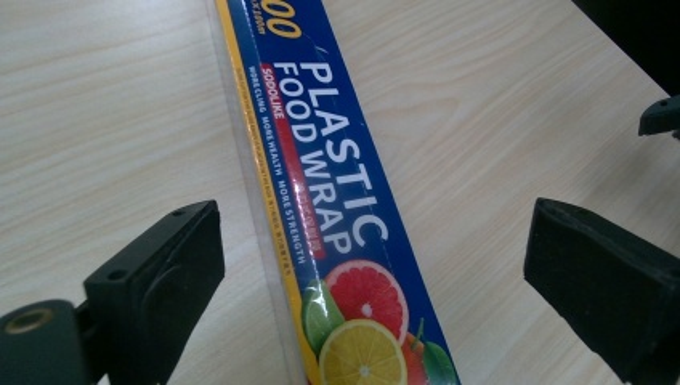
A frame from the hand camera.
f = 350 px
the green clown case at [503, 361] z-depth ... Can't see any green clown case.
plastic wrap box position in the image ... [337, 209]
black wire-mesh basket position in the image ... Not in the image.
estimated depth of the spot at [409, 81] ... 233 mm.
